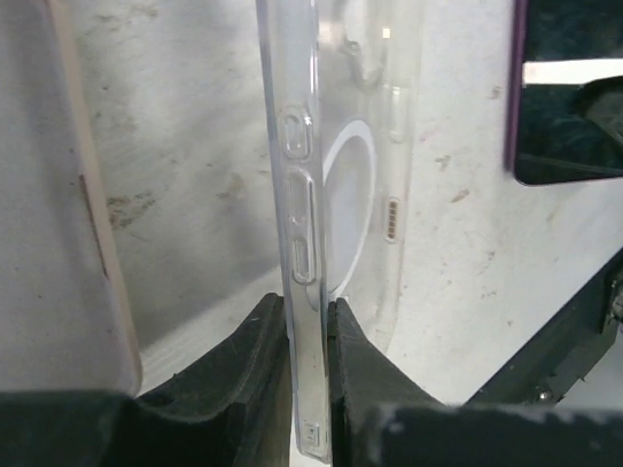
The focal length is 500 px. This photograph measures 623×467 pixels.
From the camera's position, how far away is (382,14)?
0.153 metres

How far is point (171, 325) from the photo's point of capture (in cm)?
15.0

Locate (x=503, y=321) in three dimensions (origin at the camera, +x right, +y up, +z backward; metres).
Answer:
(0.117, -0.054, -0.296)

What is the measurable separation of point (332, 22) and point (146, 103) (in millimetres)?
57

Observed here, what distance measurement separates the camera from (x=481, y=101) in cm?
20.0

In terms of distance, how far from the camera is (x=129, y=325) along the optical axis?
0.461 ft

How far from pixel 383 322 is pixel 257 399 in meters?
0.142

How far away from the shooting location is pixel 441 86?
7.15 inches

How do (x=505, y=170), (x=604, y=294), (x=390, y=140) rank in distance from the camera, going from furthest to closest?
(x=604, y=294), (x=505, y=170), (x=390, y=140)

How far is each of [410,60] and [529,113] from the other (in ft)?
0.248

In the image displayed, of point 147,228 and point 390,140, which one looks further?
point 390,140

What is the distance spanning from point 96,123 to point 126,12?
1.00 inches

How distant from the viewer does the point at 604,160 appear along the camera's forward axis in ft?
0.723

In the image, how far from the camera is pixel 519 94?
208mm

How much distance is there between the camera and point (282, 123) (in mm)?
114

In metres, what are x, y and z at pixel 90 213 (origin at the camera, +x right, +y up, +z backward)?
(-0.054, 0.005, -0.123)

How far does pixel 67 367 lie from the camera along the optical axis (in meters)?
0.134

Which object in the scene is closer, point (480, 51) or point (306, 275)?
point (306, 275)

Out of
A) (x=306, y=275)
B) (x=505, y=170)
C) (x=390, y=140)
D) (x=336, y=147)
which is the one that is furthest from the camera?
(x=505, y=170)

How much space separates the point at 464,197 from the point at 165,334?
0.456ft

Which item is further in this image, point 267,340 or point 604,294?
point 604,294

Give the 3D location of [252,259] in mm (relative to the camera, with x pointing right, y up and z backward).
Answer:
(-19, -9, -159)

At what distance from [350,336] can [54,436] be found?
0.079 meters
